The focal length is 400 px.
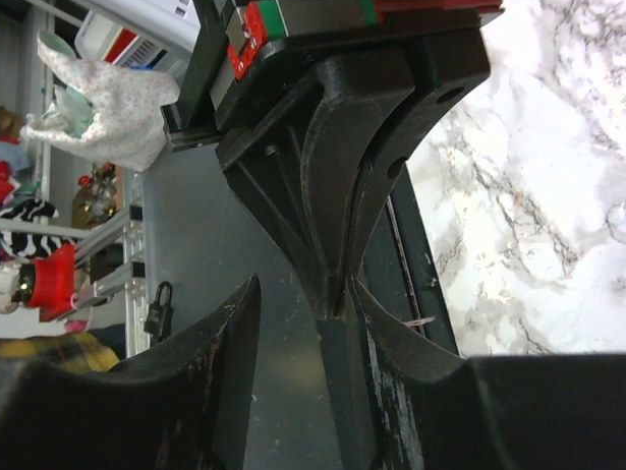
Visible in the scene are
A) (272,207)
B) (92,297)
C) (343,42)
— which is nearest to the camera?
(343,42)

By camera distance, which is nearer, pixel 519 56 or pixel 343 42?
pixel 343 42

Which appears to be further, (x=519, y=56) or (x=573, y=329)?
(x=519, y=56)

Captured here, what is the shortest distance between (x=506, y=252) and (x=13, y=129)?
8.005 feet

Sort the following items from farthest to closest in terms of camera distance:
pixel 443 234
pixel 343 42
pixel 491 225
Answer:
pixel 443 234
pixel 491 225
pixel 343 42

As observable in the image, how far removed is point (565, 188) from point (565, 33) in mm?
142

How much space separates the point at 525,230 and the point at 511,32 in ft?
0.64

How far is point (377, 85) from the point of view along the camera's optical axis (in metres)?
0.09

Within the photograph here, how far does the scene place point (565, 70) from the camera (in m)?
0.34

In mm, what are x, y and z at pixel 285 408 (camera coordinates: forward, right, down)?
(490, -34, 213)

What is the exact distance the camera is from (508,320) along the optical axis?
1.136 feet

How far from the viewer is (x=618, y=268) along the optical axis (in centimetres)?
30.1

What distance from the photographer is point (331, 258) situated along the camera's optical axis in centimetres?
14.5

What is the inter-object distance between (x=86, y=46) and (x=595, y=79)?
2159 mm

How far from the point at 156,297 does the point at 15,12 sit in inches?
98.99

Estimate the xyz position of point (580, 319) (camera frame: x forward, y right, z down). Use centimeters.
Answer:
(31.2, 21.4, 6.8)

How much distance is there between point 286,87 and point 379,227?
36.1 centimetres

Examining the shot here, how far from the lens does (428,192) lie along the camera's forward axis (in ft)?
1.35

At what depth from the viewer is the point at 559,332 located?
32.0cm

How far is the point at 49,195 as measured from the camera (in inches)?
73.06

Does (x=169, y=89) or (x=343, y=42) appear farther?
(x=169, y=89)

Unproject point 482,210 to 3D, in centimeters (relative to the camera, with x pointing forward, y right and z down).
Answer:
(37.4, 16.1, -2.4)

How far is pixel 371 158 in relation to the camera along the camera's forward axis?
0.392 feet
